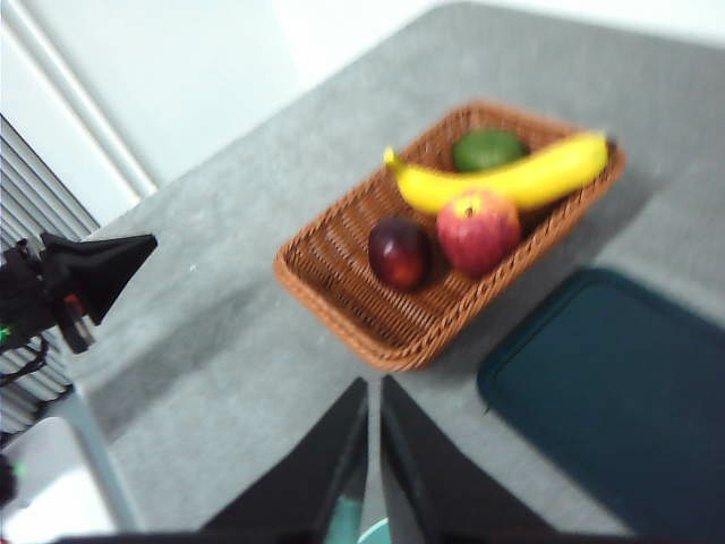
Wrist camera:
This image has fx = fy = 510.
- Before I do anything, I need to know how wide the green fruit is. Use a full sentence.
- The green fruit is approximately 6.6 cm in width.
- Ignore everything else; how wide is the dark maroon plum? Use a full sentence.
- The real-world width of the dark maroon plum is close to 5.3 cm.
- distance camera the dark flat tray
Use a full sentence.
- The depth of the dark flat tray is 36.9 cm.
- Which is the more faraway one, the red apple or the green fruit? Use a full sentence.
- From the camera's viewpoint, the farther of the red apple and the green fruit is the green fruit.
